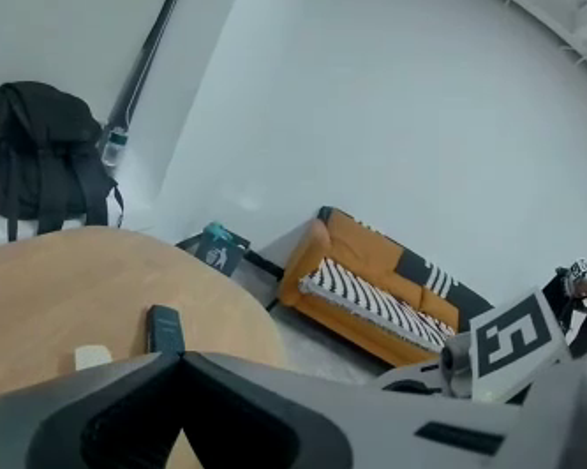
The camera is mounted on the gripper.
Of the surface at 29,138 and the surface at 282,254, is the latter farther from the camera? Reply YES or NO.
YES.
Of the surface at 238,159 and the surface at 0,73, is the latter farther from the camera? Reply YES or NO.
NO.
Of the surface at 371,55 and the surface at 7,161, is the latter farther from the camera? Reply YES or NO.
NO.
